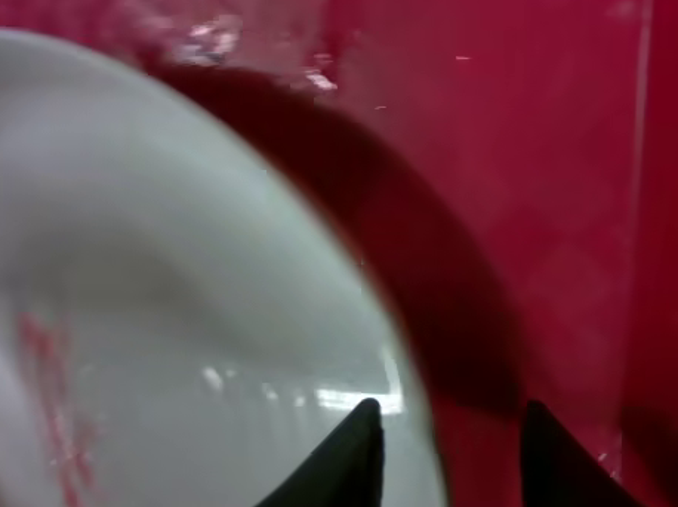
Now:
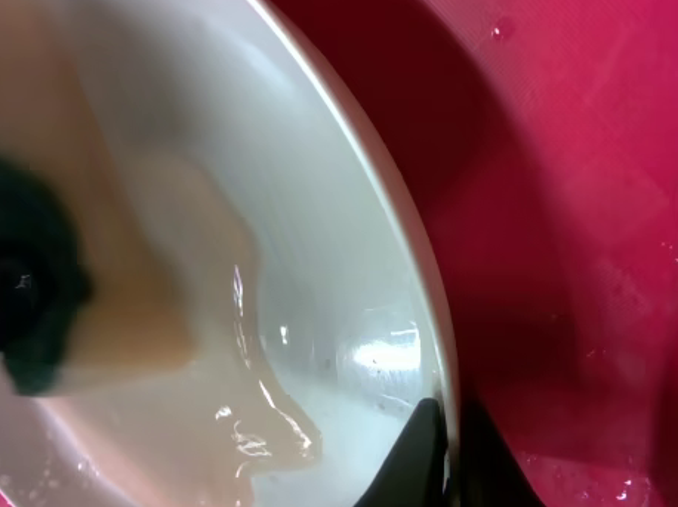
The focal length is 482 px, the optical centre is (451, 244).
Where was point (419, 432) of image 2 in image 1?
on the gripper
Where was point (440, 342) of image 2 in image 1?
[391, 330]
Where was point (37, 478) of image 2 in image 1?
out of view
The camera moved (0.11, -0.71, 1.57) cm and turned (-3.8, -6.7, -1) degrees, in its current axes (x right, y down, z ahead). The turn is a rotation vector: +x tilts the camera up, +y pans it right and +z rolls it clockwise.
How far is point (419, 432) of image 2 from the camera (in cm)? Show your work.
In image 1: it moves with the camera, so can't triangulate
Depth by eye: about 7.6 cm
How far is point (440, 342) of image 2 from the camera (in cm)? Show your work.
In image 1: (391, 330)
Lens distortion: small
Corrected for the turn = (391, 330) rotated by (3.8, 6.7, 1) degrees = (447, 296)
Shift in y = 296 - 342 = -46 px
Pixels from centre = 296 - 244 = 52 px
Depth = (focal length * move down - pixels from centre * move ahead) / shift = (482 * (-0.71) - 52 * 1.57) / (-46) = (-342.22 - 81.64) / (-46) = -423.86 / (-46) = 9.2 cm
